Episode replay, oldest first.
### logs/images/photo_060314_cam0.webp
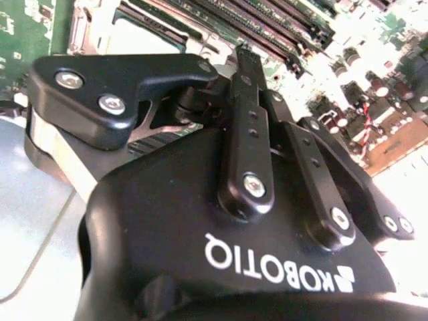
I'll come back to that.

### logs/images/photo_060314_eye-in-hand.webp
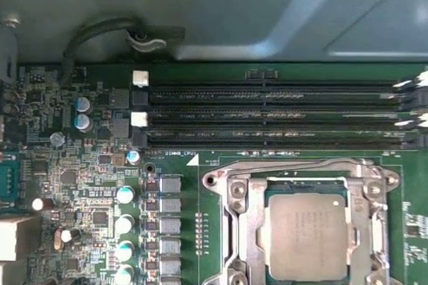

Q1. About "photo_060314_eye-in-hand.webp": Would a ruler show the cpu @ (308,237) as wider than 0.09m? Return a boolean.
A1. false

